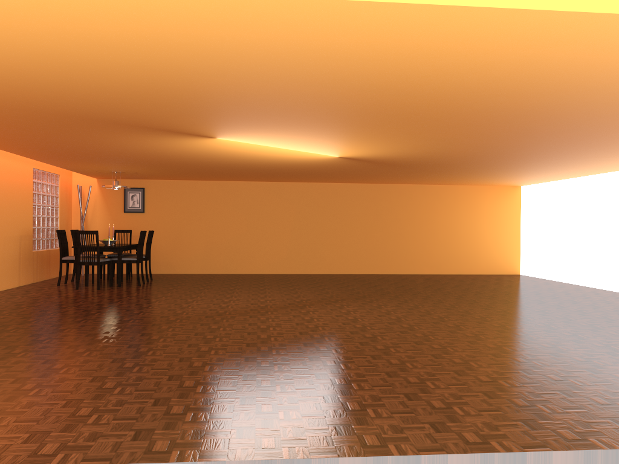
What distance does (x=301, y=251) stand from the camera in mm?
10009

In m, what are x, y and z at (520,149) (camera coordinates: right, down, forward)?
(2.23, -0.87, 5.66)

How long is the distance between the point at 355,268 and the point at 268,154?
14.5 feet

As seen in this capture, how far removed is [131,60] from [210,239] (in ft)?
23.7

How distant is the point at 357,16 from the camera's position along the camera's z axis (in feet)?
7.05

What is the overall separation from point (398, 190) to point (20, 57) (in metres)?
8.09

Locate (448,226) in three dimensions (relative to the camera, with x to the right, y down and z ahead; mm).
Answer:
(2669, -110, 10267)

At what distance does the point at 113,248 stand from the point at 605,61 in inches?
258

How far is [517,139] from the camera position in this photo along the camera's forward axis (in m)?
5.06

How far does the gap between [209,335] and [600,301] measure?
489 centimetres

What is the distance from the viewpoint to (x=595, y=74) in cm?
292

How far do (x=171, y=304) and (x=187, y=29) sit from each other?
161 inches

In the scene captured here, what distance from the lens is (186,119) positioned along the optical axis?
4272 millimetres

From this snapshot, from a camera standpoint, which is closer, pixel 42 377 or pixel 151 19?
pixel 151 19

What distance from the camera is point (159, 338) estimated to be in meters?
4.14

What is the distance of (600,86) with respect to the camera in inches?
124

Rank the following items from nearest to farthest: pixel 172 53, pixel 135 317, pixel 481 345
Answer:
pixel 172 53
pixel 481 345
pixel 135 317

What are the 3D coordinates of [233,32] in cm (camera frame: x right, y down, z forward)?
(-34, -87, 235)

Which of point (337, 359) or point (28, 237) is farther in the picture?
point (28, 237)

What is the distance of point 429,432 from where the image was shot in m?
2.27

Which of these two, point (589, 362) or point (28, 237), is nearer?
point (589, 362)

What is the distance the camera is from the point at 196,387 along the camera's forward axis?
113 inches

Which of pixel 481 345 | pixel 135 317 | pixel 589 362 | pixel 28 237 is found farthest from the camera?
pixel 28 237
